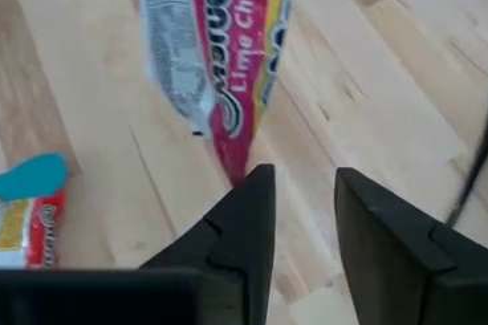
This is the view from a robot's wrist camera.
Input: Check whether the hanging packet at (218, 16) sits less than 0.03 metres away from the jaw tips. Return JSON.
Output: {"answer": false}
